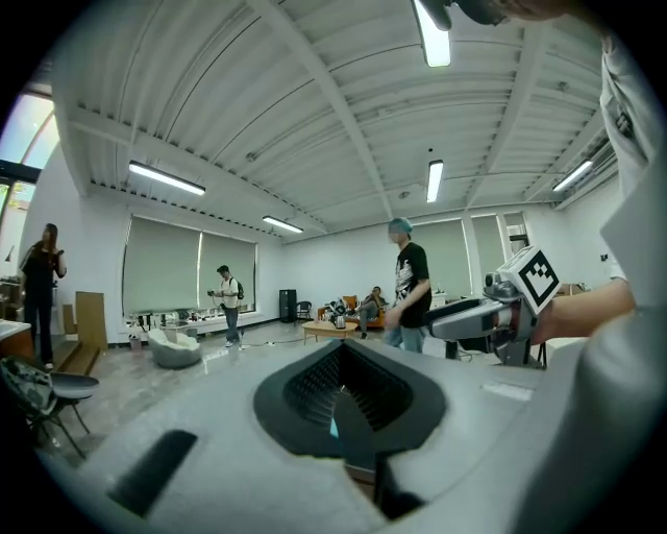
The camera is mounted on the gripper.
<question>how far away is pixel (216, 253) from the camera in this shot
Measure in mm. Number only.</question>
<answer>3658</answer>
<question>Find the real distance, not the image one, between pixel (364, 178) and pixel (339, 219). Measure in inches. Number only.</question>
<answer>72.2</answer>
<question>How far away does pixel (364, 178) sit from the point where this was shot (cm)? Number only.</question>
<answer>259.2</answer>
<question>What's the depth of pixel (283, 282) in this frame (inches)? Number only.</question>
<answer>215.6</answer>
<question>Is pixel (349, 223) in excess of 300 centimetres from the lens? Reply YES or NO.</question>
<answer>YES</answer>
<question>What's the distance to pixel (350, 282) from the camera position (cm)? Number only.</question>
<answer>453.5</answer>
